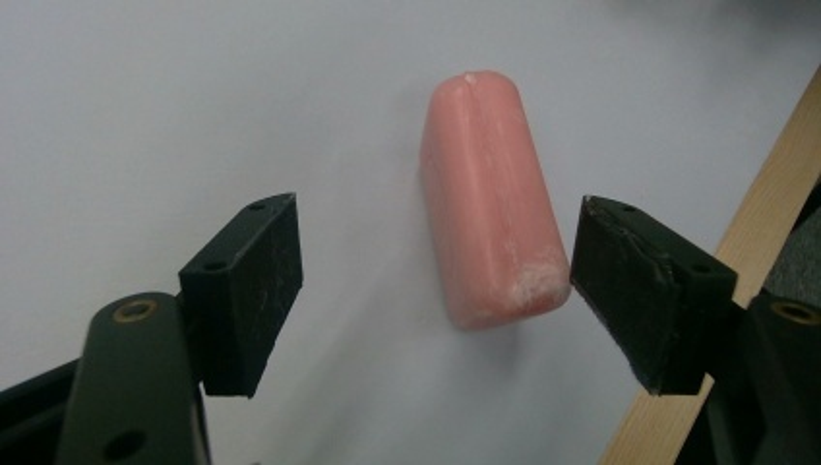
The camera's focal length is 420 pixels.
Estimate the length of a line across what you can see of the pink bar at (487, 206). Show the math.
Real span ≈ 7.7 cm
Edge pixels: (456, 78), (516, 319)
Apparent span = √((516 - 456)² + (319 - 78)²) = 248 px
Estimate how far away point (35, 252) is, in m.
0.161
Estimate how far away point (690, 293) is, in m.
0.070
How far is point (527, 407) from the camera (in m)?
0.154
